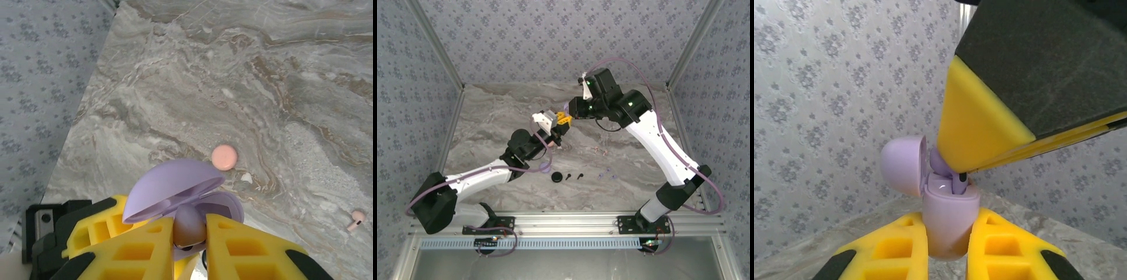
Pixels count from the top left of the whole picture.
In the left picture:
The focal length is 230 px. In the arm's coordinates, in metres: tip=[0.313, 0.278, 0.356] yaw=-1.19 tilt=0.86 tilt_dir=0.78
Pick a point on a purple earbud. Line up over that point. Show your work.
Purple earbud: at (189, 219)
Going straight down, the gripper lands at: (189, 226)
Offset right in the image ≈ 0.002 m
Offset up in the image ≈ 0.003 m
Image right, in the arm's axes = (cos(yaw), sin(yaw)) = (cos(-1.19), sin(-1.19)) = (0.372, -0.928)
Image up, in the arm's axes = (-sin(yaw), cos(yaw)) = (0.928, 0.372)
Move = offset right × image right + offset up × image up = 0.002 × (0.372, -0.928) + 0.003 × (0.928, 0.372) = (0.004, -0.001) m
Target = tip + move = (0.313, 0.278) + (0.004, -0.001) = (0.317, 0.277) m
Length of the move = √(0.004² + (-0.001)²) = 0.004 m
Already lined up (within 0.02 m)? 0.004 < 0.02, so yes
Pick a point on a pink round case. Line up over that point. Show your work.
Pink round case: at (223, 157)
Going straight down, the gripper lands at: (189, 226)
Offset right in the image ≈ -0.070 m, ignoring height (the point only appears right of the landing spot because of the viewpoint)
Offset up in the image ≈ 0.110 m
Image right, in the arm's axes = (cos(yaw), sin(yaw)) = (cos(-1.19), sin(-1.19)) = (0.372, -0.928)
Image up, in the arm's axes = (-sin(yaw), cos(yaw)) = (0.928, 0.372)
Move = offset right × image right + offset up × image up = -0.070 × (0.372, -0.928) + 0.110 × (0.928, 0.372) = (0.076, 0.106) m
Target = tip + move = (0.313, 0.278) + (0.076, 0.106) = (0.389, 0.384) m
Length of the move = √(0.076² + 0.106²) = 0.130 m
Already lined up (within 0.02 m)? 0.130 ≥ 0.02, so no
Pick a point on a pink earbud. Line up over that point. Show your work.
Pink earbud: at (355, 220)
Going straight down, the gripper lands at: (189, 226)
Offset right in the image ≈ 0.116 m
Offset up in the image ≈ -0.006 m, ignoring height (the point only appears above the landing spot because of the viewpoint)
Image right, in the arm's axes = (cos(yaw), sin(yaw)) = (cos(-1.19), sin(-1.19)) = (0.372, -0.928)
Image up, in the arm's axes = (-sin(yaw), cos(yaw)) = (0.928, 0.372)
Move = offset right × image right + offset up × image up = 0.116 × (0.372, -0.928) + (-0.006) × (0.928, 0.372) = (0.038, -0.110) m
Target = tip + move = (0.313, 0.278) + (0.038, -0.110) = (0.351, 0.168) m
Length of the move = √(0.038² + (-0.110)²) = 0.116 m
Already lined up (within 0.02 m)? 0.116 ≥ 0.02, so no
